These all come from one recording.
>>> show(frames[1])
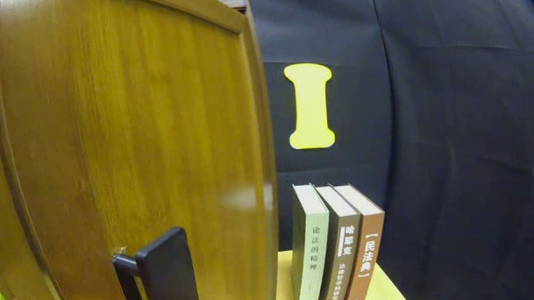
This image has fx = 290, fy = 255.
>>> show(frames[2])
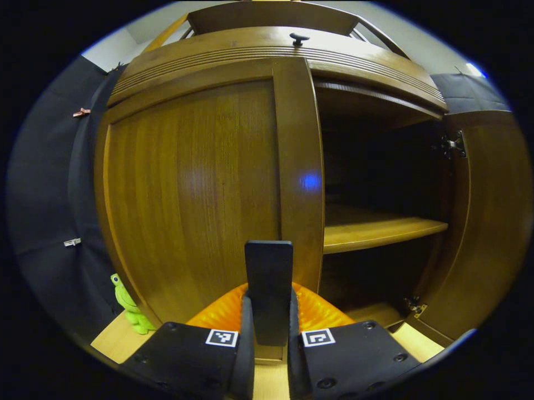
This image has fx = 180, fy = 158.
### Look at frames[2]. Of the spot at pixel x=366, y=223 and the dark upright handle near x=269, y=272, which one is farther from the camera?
the spot at pixel x=366, y=223

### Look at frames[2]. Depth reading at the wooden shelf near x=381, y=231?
206 millimetres

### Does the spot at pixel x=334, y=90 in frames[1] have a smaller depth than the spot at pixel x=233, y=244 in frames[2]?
no

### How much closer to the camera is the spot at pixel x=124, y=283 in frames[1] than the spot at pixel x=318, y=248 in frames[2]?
30 millimetres

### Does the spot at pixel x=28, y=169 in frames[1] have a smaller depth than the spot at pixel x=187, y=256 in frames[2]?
yes

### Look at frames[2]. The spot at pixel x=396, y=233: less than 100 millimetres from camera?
no

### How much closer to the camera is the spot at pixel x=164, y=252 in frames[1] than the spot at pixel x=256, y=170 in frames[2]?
47 millimetres

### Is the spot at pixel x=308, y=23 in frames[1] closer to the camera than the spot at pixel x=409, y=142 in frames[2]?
no

